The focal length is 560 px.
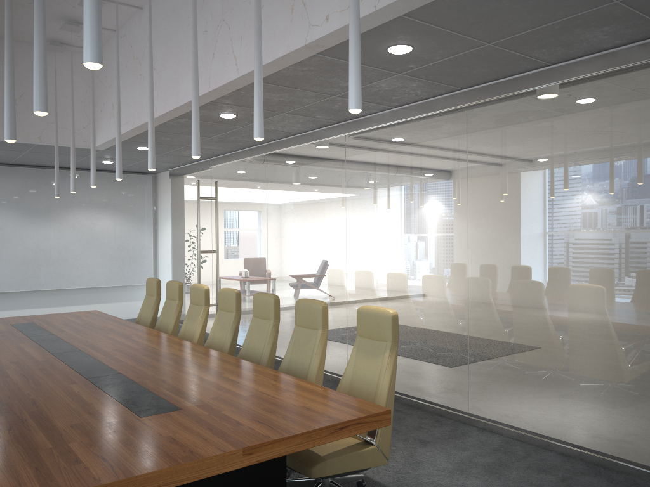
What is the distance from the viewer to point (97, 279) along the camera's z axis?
12.1 m

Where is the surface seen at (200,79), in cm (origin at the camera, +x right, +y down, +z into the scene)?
(-131, -174, 596)

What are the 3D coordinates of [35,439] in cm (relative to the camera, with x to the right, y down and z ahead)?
(-155, 105, 301)

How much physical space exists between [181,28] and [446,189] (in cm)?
347

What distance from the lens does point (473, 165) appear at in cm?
581

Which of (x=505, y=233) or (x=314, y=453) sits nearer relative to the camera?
(x=314, y=453)

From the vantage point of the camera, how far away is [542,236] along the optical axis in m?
5.20

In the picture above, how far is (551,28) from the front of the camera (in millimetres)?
4166

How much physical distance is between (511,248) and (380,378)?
6.72ft

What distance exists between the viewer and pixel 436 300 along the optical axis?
20.5ft

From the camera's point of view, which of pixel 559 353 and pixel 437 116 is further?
pixel 437 116

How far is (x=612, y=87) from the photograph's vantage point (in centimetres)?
467

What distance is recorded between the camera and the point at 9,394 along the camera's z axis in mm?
3899

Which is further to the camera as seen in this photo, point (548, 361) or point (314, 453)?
point (548, 361)

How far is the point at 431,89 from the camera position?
5.86 meters

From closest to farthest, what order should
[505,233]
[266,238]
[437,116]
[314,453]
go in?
[314,453] → [505,233] → [437,116] → [266,238]

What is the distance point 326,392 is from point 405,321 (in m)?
2.89

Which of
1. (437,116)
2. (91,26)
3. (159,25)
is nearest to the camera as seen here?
(91,26)

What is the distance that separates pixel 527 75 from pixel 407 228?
213cm

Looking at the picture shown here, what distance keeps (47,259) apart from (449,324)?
8862mm

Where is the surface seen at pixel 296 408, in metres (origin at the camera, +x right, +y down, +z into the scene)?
(-0.18, 1.03, 3.52)

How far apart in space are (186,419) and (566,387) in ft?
11.3

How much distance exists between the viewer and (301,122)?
741cm
